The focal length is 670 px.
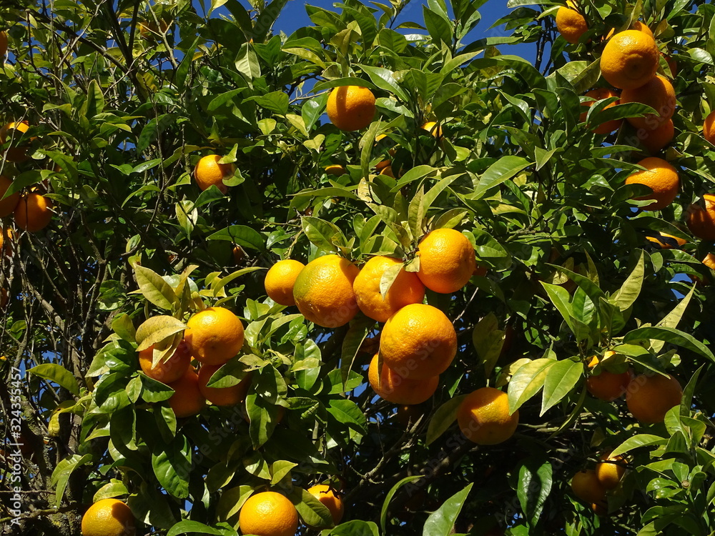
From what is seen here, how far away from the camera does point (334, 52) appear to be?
2502mm

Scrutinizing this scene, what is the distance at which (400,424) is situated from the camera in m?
2.62

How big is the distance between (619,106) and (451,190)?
0.55 meters

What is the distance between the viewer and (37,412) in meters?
2.45

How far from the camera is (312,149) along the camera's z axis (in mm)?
2389

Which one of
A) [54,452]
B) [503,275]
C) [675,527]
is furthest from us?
[54,452]

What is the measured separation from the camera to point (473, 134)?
8.29ft

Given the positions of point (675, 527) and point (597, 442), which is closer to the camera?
point (675, 527)

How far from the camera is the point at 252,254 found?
274 cm

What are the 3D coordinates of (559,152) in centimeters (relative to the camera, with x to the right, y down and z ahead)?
(57, -33, 191)

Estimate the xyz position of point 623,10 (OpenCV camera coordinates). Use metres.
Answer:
(0.91, -0.88, 2.30)

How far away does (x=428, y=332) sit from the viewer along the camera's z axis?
59.3 inches

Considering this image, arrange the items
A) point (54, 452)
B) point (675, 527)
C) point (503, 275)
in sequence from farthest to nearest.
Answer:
1. point (54, 452)
2. point (503, 275)
3. point (675, 527)

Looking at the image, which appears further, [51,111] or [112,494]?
[51,111]

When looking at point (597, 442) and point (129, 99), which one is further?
point (129, 99)

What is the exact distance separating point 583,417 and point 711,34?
1340 millimetres

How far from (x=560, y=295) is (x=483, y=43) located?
103 cm

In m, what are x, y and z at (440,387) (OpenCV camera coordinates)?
(0.27, 0.40, 2.24)

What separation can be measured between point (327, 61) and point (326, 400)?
1.19m

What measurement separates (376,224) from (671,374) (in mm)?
997

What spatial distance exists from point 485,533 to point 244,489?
98 cm

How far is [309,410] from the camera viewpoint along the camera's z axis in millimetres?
1932

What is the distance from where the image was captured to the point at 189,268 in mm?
1828
